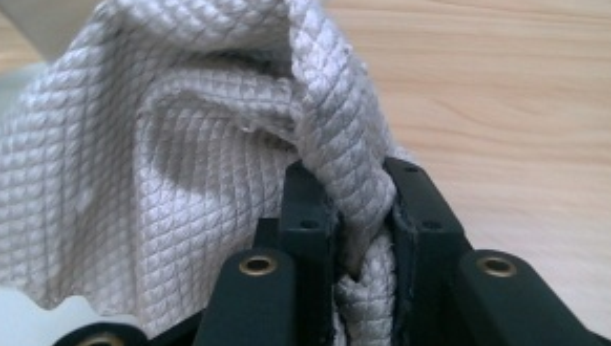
Operator: What is the depth value of pixel (410, 51) in meters?
Robot: Depth: 0.183 metres.
Operator: If I'm looking through this camera, how far away is pixel (416, 238) in meters?
Robot: 0.076 metres from the camera.
Operator: So how far away from us is pixel (570, 93) in this picture in meters?
Robot: It's 0.161 metres away.
Operator: am i right that pixel (561, 294) is further from camera than pixel (288, 292)
(yes/no)
Robot: Yes.
